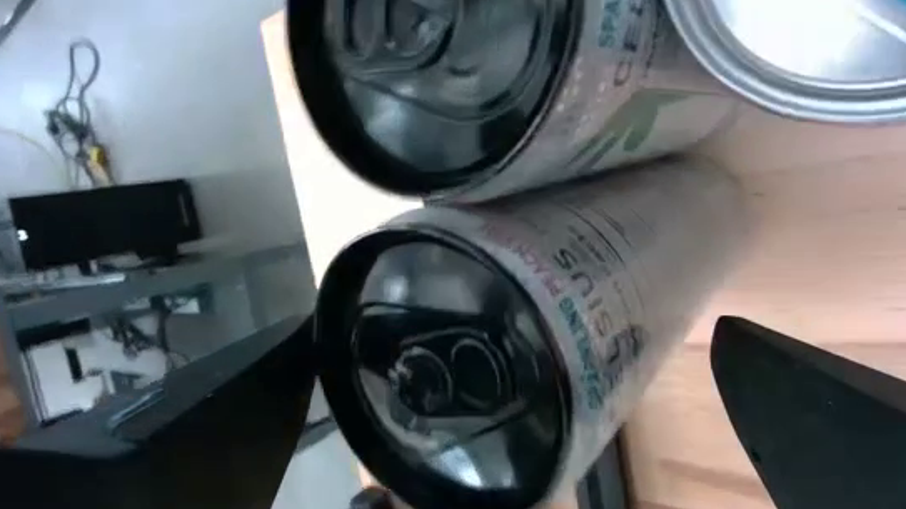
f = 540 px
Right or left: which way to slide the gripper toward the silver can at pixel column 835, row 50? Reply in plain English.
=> For alignment with the silver can at pixel column 835, row 50, the direction of travel is right.
